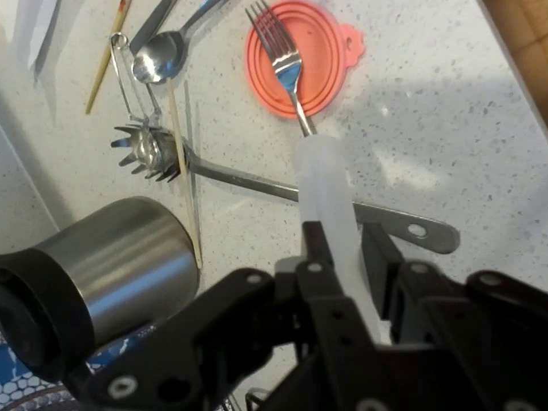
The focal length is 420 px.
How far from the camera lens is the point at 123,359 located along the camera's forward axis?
8.8cm

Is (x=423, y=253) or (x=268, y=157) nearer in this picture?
(x=423, y=253)

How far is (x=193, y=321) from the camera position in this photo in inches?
3.97

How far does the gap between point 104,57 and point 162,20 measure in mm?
102

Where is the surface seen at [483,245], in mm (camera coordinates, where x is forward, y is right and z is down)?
(318, 157, 30)

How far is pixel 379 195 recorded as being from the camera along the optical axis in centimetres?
34.8

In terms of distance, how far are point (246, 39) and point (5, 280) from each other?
311mm

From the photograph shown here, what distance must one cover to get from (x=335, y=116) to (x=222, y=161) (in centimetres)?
13.5

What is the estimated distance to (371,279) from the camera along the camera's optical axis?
0.156 meters

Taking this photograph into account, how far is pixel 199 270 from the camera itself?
0.503 m

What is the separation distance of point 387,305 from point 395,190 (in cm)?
21.4

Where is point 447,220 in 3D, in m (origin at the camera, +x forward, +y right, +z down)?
(0.326, 0.134, 0.011)

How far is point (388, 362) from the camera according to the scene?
89 mm

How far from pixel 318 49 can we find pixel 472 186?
0.155 metres

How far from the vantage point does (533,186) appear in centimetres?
28.7

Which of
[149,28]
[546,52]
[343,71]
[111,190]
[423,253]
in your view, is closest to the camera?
[343,71]

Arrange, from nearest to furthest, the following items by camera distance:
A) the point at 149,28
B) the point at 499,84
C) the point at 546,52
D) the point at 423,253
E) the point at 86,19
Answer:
the point at 499,84, the point at 423,253, the point at 149,28, the point at 86,19, the point at 546,52

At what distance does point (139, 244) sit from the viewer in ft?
1.468

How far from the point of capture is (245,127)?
1.304 feet

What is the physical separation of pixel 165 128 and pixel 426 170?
27.3 centimetres

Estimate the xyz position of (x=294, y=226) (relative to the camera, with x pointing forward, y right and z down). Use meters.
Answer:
(0.405, 0.019, 0.021)

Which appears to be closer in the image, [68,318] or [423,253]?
[423,253]

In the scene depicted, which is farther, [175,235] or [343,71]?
[175,235]
